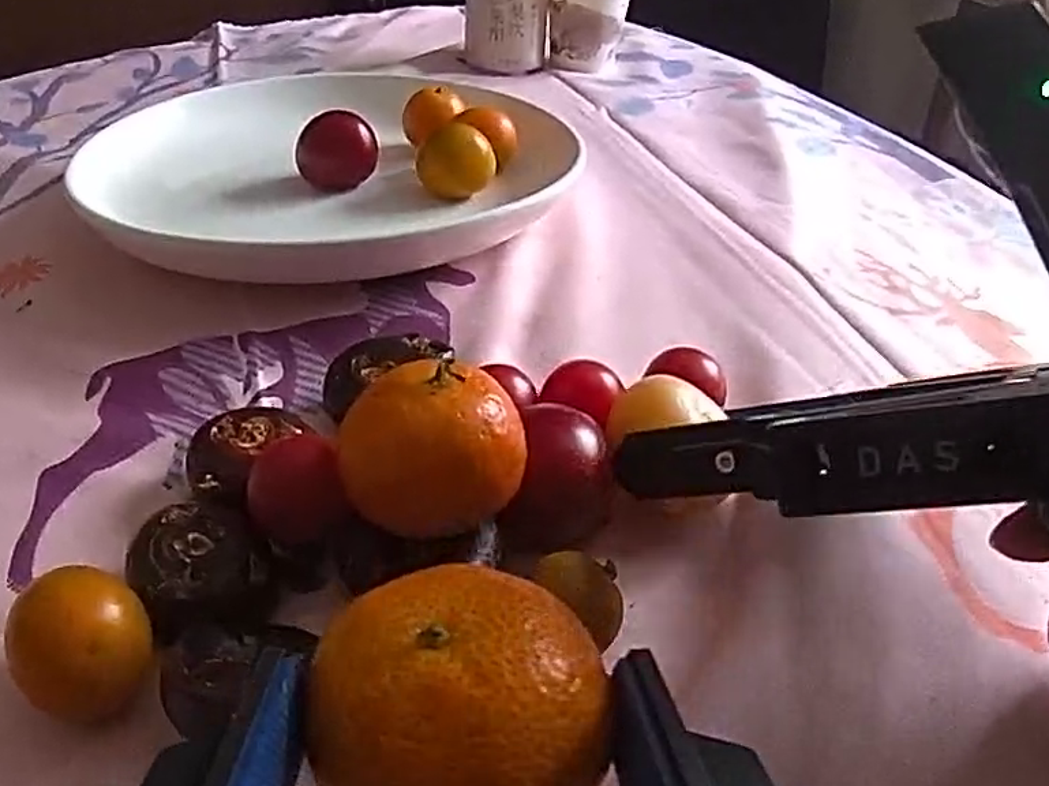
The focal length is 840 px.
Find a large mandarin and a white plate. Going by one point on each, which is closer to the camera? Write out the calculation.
Large mandarin: pixel (456, 712), depth ≈ 10.6 cm
White plate: pixel (194, 206), depth ≈ 39.2 cm
Compare the depths: 10.6 < 39.2
Closer: large mandarin
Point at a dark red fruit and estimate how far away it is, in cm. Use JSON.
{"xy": [336, 146], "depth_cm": 39.0}
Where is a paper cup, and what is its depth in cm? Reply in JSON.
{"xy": [591, 11], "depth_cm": 58.8}
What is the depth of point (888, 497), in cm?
14.6
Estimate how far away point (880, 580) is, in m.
0.22
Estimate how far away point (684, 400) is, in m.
0.24
